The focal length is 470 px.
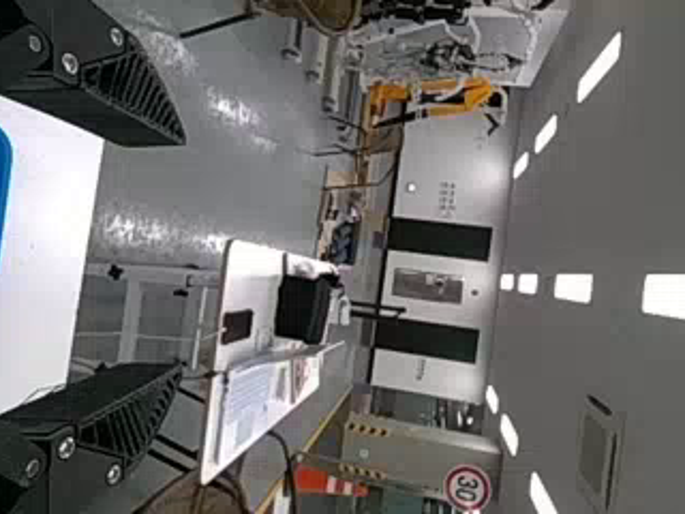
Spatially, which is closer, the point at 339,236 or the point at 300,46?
the point at 300,46

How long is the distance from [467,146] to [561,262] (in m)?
4.005

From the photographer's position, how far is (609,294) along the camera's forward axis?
12.780 feet

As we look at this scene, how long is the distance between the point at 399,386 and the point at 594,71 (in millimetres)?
6365

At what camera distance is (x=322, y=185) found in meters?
4.425

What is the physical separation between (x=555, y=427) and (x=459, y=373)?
4.068 m

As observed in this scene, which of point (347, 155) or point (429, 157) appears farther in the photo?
point (429, 157)

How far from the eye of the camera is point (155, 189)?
201.5 cm

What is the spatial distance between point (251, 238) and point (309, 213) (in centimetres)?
115.1

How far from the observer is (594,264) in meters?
4.351

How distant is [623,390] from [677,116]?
1.987 meters

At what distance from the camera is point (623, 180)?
3.894 meters

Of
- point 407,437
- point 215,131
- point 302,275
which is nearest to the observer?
point 302,275

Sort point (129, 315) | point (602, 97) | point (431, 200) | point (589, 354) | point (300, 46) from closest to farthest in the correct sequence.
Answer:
point (129, 315)
point (300, 46)
point (589, 354)
point (602, 97)
point (431, 200)

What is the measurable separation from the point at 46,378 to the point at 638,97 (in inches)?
178.39

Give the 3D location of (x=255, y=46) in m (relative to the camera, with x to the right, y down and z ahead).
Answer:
(-0.514, -1.256, 2.742)

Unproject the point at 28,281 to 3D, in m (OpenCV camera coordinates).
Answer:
(-0.334, 0.026, 0.492)

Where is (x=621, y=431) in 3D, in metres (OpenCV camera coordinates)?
(2.040, 1.276, 3.345)

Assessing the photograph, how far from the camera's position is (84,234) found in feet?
1.836

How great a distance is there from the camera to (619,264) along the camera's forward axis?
3.775 metres

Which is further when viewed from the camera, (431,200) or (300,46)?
(431,200)

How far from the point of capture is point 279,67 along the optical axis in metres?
3.140

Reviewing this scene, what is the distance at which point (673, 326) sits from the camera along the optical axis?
2.839 metres
